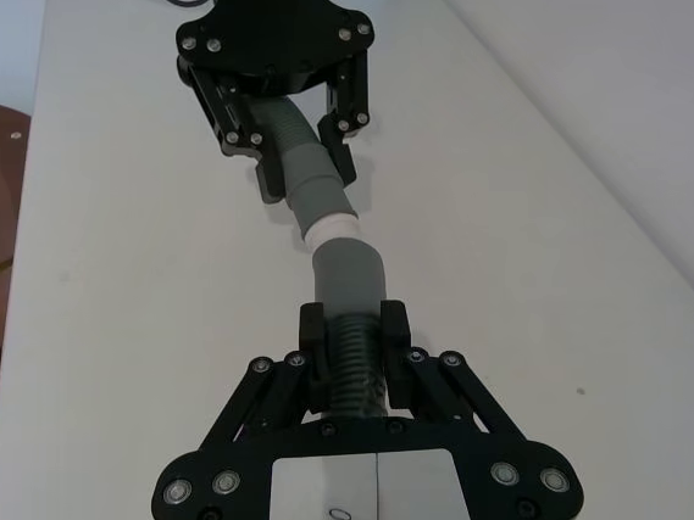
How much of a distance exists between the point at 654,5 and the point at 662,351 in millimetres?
257

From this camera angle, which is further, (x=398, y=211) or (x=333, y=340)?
(x=398, y=211)

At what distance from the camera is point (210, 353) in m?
0.268

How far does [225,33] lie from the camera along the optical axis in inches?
7.03

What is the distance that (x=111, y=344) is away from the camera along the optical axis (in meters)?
0.265

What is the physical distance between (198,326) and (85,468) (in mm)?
90

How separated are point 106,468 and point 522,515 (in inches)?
8.07

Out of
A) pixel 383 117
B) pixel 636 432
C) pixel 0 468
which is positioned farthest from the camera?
pixel 383 117

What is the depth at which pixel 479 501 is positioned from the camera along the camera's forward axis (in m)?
0.101

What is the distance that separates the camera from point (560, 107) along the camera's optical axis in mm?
458

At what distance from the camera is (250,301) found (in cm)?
29.2

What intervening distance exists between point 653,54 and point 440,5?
27.0cm

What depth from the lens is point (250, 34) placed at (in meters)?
0.182

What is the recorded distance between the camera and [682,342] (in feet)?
1.009

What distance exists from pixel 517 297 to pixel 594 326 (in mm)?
50

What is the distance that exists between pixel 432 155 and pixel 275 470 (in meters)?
0.327

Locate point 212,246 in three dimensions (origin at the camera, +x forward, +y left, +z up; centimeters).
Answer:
(31.4, 8.8, 0.9)

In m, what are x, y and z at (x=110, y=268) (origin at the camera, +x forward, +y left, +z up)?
(0.296, 0.149, -0.005)

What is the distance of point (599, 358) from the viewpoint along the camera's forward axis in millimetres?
293

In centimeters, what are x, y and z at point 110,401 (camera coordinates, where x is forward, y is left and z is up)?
(24.6, 12.4, -7.4)

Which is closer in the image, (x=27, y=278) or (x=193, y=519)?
(x=193, y=519)

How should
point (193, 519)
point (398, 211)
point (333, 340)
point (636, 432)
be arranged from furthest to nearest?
point (398, 211)
point (636, 432)
point (333, 340)
point (193, 519)

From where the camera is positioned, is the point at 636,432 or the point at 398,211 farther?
the point at 398,211
